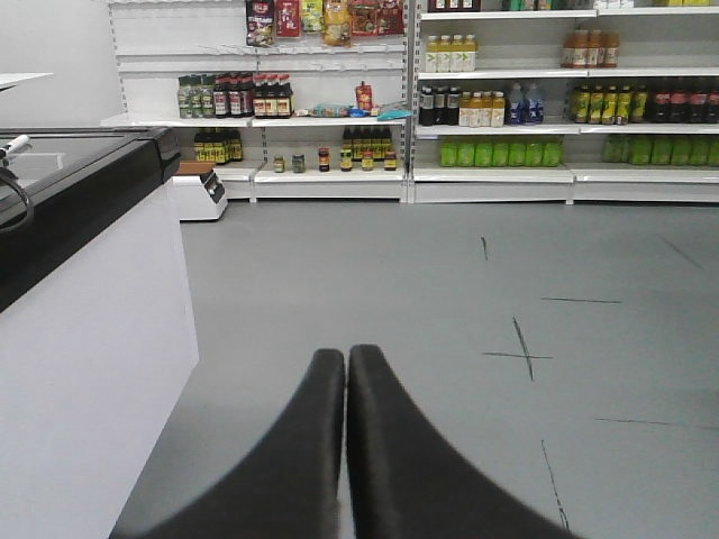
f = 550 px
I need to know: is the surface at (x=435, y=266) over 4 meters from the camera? No
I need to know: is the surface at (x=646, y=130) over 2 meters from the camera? Yes
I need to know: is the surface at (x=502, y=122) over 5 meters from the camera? No
